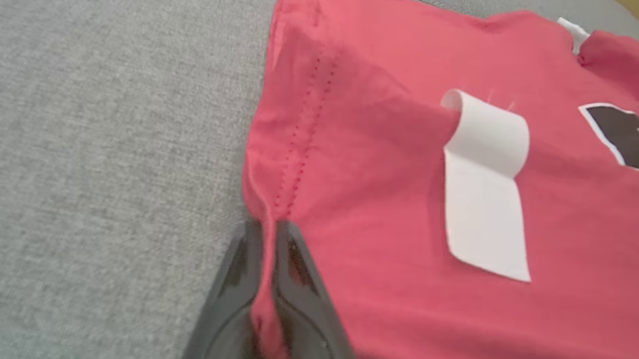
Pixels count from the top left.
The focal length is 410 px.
Prompt: Point to a white tag. If it isn't there, say "missing".
Response: (485, 192)

Prompt: Give me the depth of the spot at (117, 156).
Response: ~104 millimeters

Prompt: between the spot at (607, 149) and the spot at (595, 229) which is further from camera
Response: the spot at (607, 149)

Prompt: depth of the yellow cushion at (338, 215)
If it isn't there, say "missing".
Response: missing

